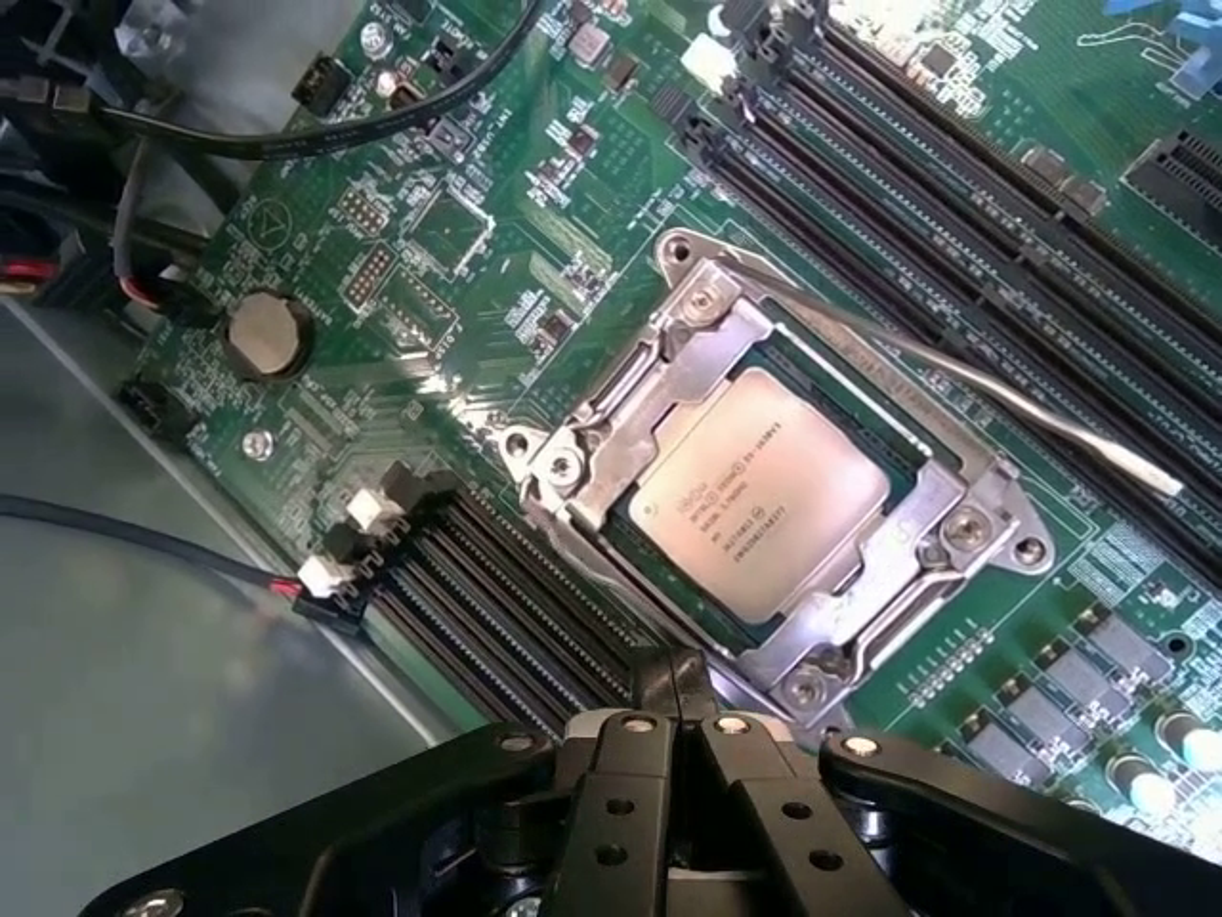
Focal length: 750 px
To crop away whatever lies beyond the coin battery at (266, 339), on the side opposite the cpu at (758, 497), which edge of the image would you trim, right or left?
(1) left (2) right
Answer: (1) left
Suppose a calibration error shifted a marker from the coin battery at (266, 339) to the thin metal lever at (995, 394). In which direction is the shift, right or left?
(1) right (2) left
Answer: (1) right
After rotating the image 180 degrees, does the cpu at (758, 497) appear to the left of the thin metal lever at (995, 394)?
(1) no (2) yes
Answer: (1) no
